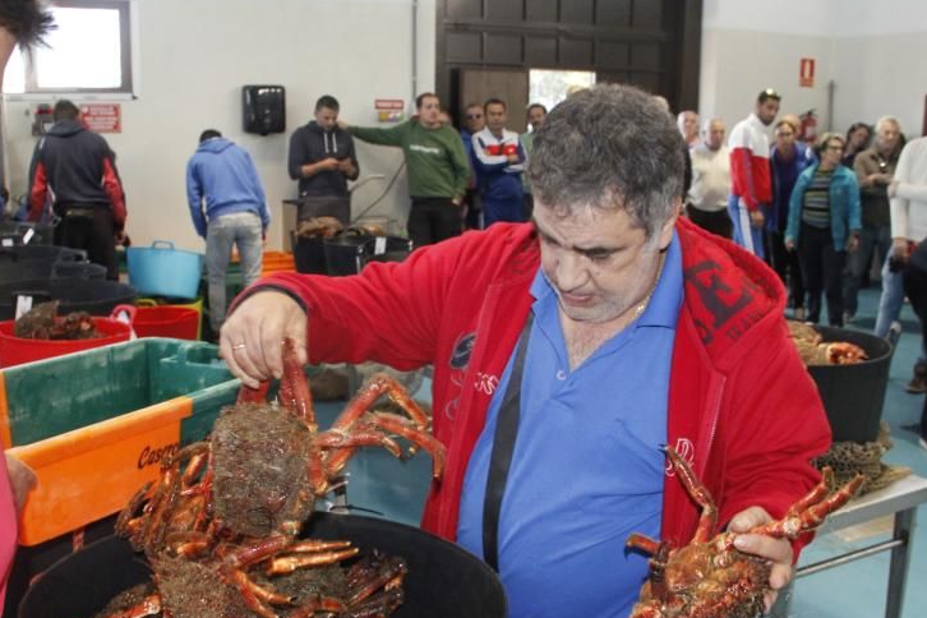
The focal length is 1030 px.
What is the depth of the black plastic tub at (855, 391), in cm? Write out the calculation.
Edge pixels: (851, 329), (852, 443)
Actual span ≈ 32.6 cm
Apparent span = √((852 - 851)² + (443 - 329)²) = 114 px
Distance = focal length × actual span / apparent span = 1030 × 32.6 / 114 = 294.5 cm
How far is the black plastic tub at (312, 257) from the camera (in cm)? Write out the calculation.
Edge pixels: (310, 236), (310, 274)
Actual span ≈ 25.8 cm
Apparent span = 274 - 236 = 38 px
Distance = focal length × actual span / apparent span = 1030 × 25.8 / 38 = 699.3 cm
